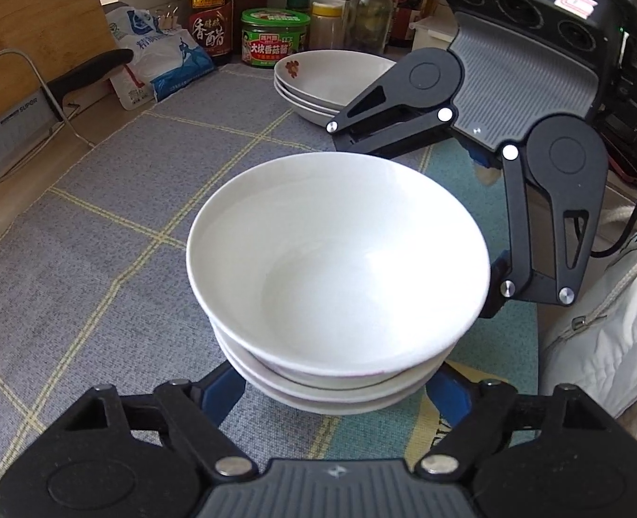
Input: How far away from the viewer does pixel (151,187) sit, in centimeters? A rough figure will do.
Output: The camera is 27 cm from pixel (151,187).
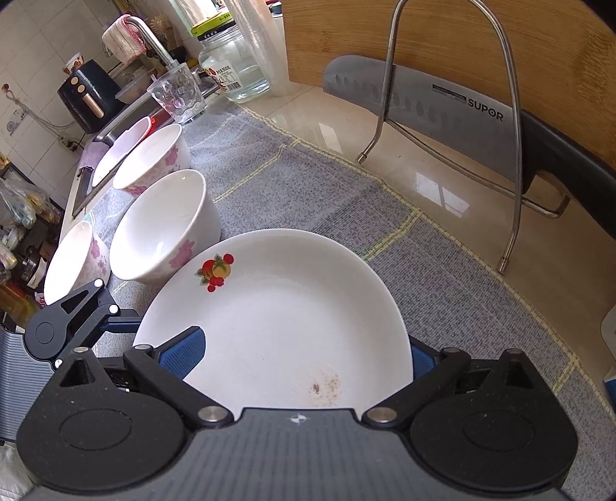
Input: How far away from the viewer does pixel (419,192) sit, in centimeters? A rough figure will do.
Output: The camera is 20 cm from pixel (419,192).
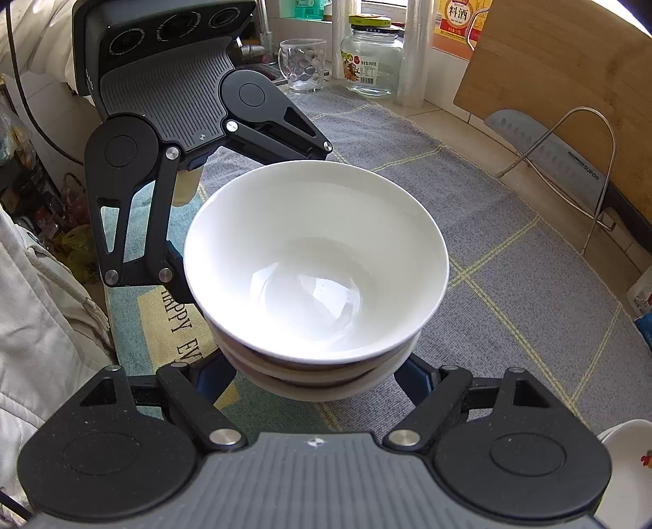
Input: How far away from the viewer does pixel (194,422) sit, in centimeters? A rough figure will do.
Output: The camera is 6 cm from pixel (194,422).
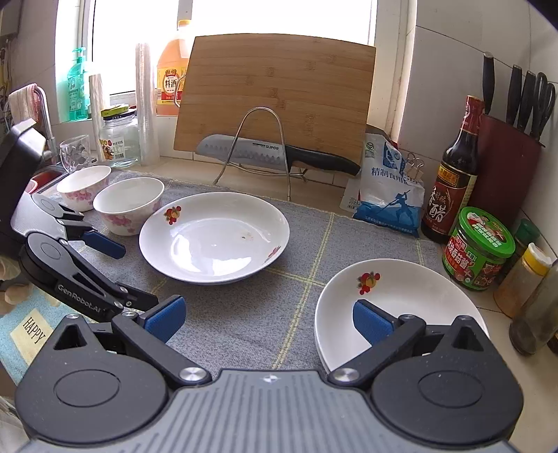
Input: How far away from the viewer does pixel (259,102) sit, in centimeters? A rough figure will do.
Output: The camera is 42 cm from pixel (259,102).
